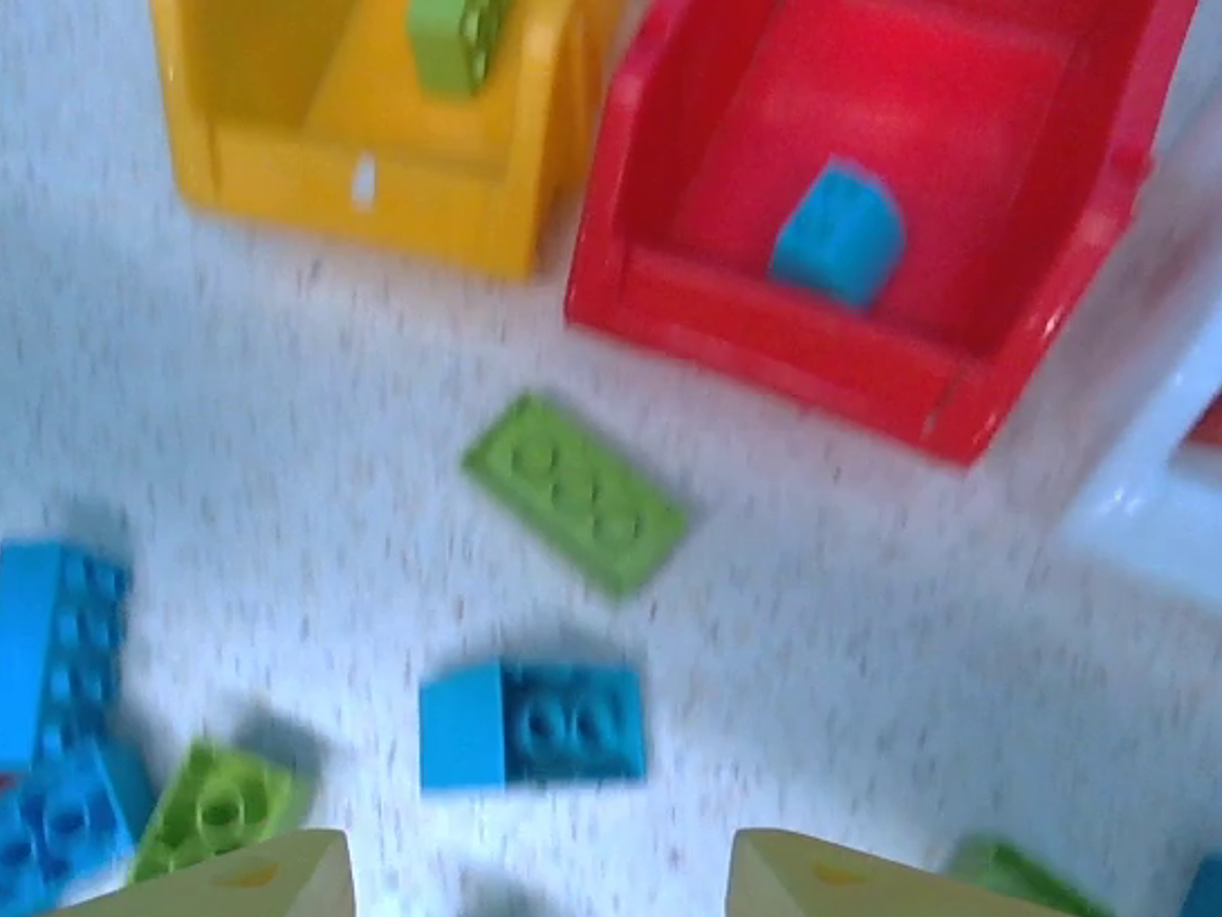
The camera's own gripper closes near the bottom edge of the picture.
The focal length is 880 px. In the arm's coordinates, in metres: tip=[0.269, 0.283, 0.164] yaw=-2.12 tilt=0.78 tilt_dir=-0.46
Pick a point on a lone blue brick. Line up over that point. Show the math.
Lone blue brick: at (534, 723)
Where the gripper would land: (593, 852)
Gap right in the image: about -0.013 m
Gap up in the image: about 0.032 m
Image right, in the arm's axes = (cos(yaw), sin(yaw)) = (cos(-2.12), sin(-2.12)) = (-0.522, -0.853)
Image up, in the arm's axes = (-sin(yaw), cos(yaw)) = (0.853, -0.522)
Move = gap right * image right + gap up * image up = -0.013 * (-0.522, -0.853) + 0.032 * (0.853, -0.522) = (0.034, -0.006) m
Goal = tip + move = (0.269, 0.283) + (0.034, -0.006) = (0.303, 0.277) m
Distance to move = sqrt(0.034^2 + (-0.006)^2) = 0.035 m
Lined up before moving (within 0.02 m)? 0.035 >= 0.02, so no
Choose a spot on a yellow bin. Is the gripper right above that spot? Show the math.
Yellow bin: at (276, 158)
Where the gripper would land: (593, 852)
Gap right in the image: about -0.087 m
Gap up in the image: about 0.199 m
Image right, in the arm's axes = (cos(yaw), sin(yaw)) = (cos(-2.12), sin(-2.12)) = (-0.522, -0.853)
Image up, in the arm's axes = (-sin(yaw), cos(yaw)) = (0.853, -0.522)
Move = gap right * image right + gap up * image up = -0.087 * (-0.522, -0.853) + 0.199 * (0.853, -0.522) = (0.215, -0.030) m
Goal = tip + move = (0.269, 0.283) + (0.215, -0.030) = (0.484, 0.253) m
Distance to move = sqrt(0.215^2 + (-0.030)^2) = 0.217 m
Lined up (within 0.02 m)? 0.217 >= 0.02, so no
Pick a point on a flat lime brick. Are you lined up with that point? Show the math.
Flat lime brick: at (575, 494)
Where the gripper would land: (593, 852)
Gap right in the image: about -0.002 m
Gap up in the image: about 0.099 m
Image right, in the arm's axes = (cos(yaw), sin(yaw)) = (cos(-2.12), sin(-2.12)) = (-0.522, -0.853)
Image up, in the arm's axes = (-sin(yaw), cos(yaw)) = (0.853, -0.522)
Move = gap right * image right + gap up * image up = -0.002 * (-0.522, -0.853) + 0.099 * (0.853, -0.522) = (0.085, -0.050) m
Goal = tip + move = (0.269, 0.283) + (0.085, -0.050) = (0.354, 0.233) m
Distance to move = sqrt(0.085^2 + (-0.050)^2) = 0.099 m
Lined up (within 0.02 m)? 0.099 >= 0.02, so no
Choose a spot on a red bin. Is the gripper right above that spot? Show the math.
Red bin: at (770, 337)
Where the gripper would land: (593, 852)
Gap right in the image: about 0.053 m
Gap up in the image: about 0.130 m
Image right, in the arm's axes = (cos(yaw), sin(yaw)) = (cos(-2.12), sin(-2.12)) = (-0.522, -0.853)
Image up, in the arm's axes = (-sin(yaw), cos(yaw)) = (0.853, -0.522)
Move = gap right * image right + gap up * image up = 0.053 * (-0.522, -0.853) + 0.130 * (0.853, -0.522) = (0.083, -0.113) m
Goal = tip + move = (0.269, 0.283) + (0.083, -0.113) = (0.352, 0.170) m
Distance to move = sqrt(0.083^2 + (-0.113)^2) = 0.140 m
Lined up (within 0.02 m)? 0.140 >= 0.02, so no
